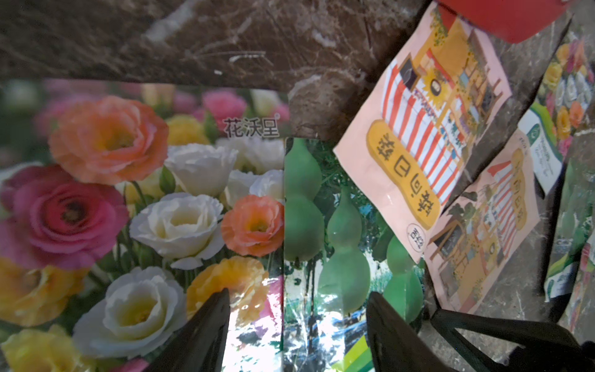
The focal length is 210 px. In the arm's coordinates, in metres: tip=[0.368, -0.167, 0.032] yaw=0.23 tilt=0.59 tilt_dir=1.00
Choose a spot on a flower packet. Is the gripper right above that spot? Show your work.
Flower packet: pixel (426, 114)
Where the gripper would land: (280, 283)
Error right in the image ≈ 0.105 m
Error up in the image ≈ 0.093 m
Image right, in the arm's axes = (cos(yaw), sin(yaw)) = (cos(0.23), sin(0.23)) = (0.974, 0.228)
Image up, in the arm's axes = (-sin(yaw), cos(yaw)) = (-0.228, 0.974)
Move = error right * image right + error up * image up = 0.105 * (0.974, 0.228) + 0.093 * (-0.228, 0.974) = (0.081, 0.115) m
Target = tip + move = (0.368, -0.167) + (0.081, 0.115) = (0.449, -0.052) m
Length of the move = sqrt(0.081^2 + 0.115^2) = 0.141 m
Lined up (within 0.02 m)? 0.141 >= 0.02, so no
